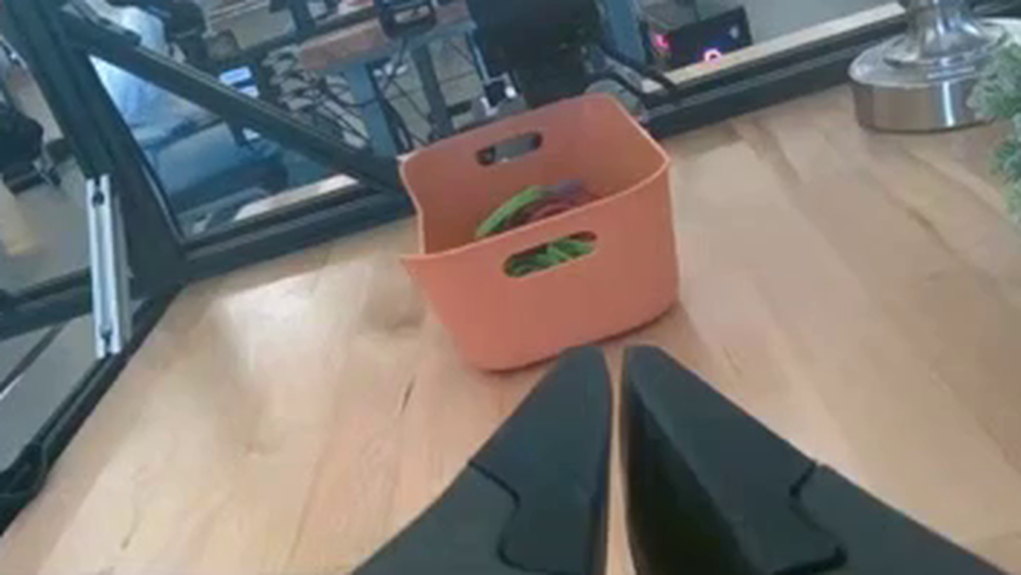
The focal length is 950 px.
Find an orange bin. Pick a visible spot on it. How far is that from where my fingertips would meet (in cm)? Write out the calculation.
Where the fingertips would meet: at (629, 406), depth: about 10.9 cm
Orange bin: at (588, 299), depth: about 46.7 cm
Ahead = object depth - fingertip depth = 46.7 - 10.9 = 35.8 cm
Right of the fingertips: about 1.5 cm
Down from the fingertips: about 0.8 cm
Straight-line distance = sqrt(ahead^2 + right^2 + down^2) = sqrt(35.8^2 + 1.5^2 + 0.8^2) = 35.8 cm
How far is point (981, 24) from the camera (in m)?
0.613
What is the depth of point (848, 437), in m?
0.364
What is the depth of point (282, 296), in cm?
68.9
